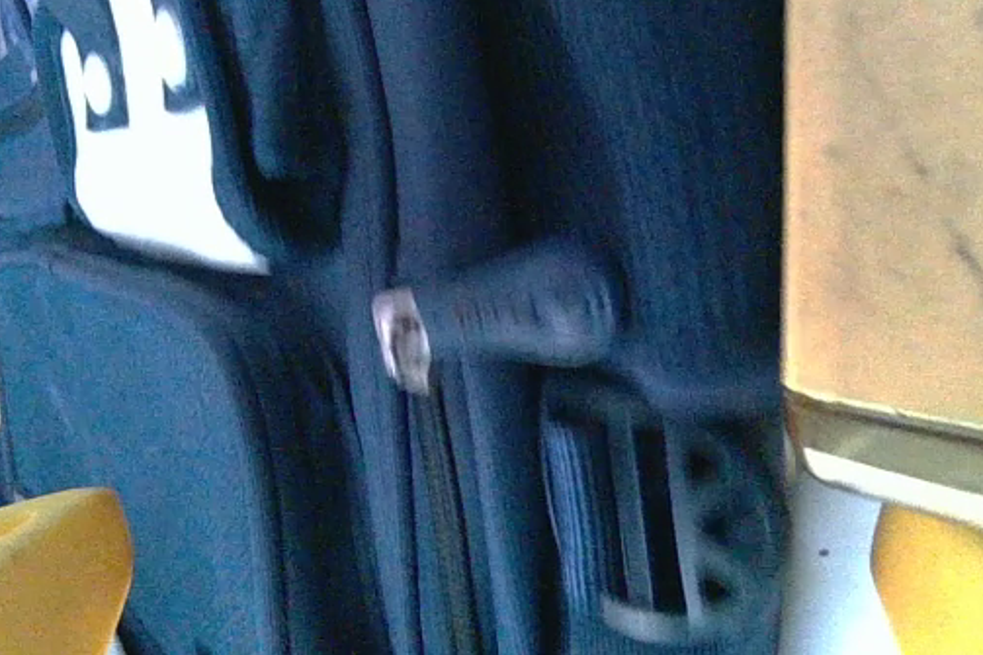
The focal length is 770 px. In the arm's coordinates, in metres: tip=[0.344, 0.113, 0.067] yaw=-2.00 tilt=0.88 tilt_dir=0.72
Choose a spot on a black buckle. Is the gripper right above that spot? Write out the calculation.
Black buckle: at (714, 560)
Going straight down, the gripper lands at: (590, 487)
Gap right in the picture ≈ 0.014 m
Gap up in the picture ≈ -0.008 m
Picture right, in the arm's axes = (cos(yaw), sin(yaw)) = (cos(-2.00), sin(-2.00)) = (-0.416, -0.909)
Picture up, in the arm's axes = (-sin(yaw), cos(yaw)) = (0.909, -0.416)
Move = gap right × picture right + gap up × picture up = 0.014 × (-0.416, -0.909) + (-0.008) × (0.909, -0.416) = (-0.013, -0.009) m
Target = tip + move = (0.344, 0.113) + (-0.013, -0.009) = (0.331, 0.104) m
Length of the move = √((-0.013)² + (-0.009)²) = 0.016 m
Lined up (within 0.02 m)? 0.016 < 0.02, so yes
